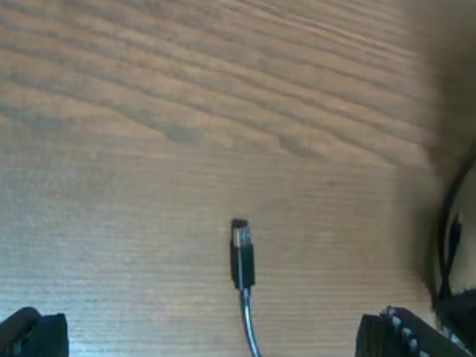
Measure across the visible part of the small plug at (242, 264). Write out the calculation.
Physical size ≈ 4.5 cm
Opposite edges: (242, 220), (242, 288)
Apparent size = 288 − 220 = 68 px
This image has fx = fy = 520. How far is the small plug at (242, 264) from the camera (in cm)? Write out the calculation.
Depth = focal length × physical size / apparent size = 520 × 4.5 / 68 = 34.4 cm
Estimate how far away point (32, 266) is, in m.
0.286
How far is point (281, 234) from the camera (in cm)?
35.4
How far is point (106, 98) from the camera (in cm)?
29.8
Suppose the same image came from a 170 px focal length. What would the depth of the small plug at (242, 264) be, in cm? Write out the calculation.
Depth = focal length × physical size / apparent size = 170 × 4.5 / 68 = 11.2 cm
